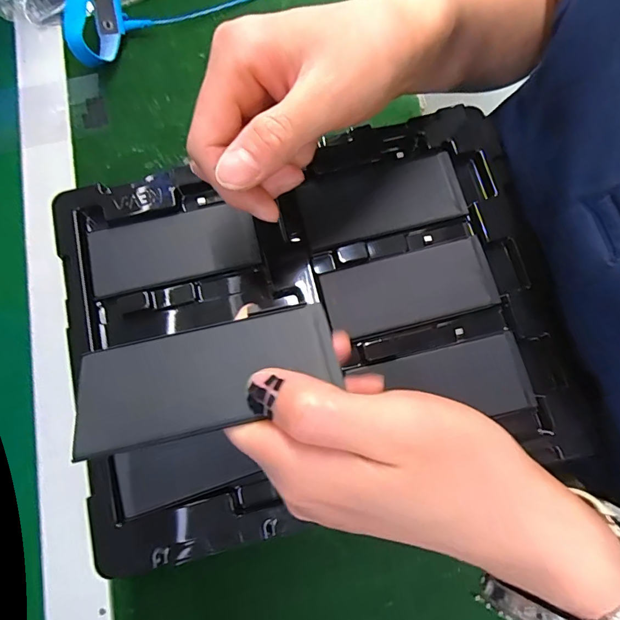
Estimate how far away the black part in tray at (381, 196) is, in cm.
26.4
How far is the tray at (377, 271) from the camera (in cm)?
24.6
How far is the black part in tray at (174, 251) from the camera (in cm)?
25.8
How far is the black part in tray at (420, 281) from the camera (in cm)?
25.1
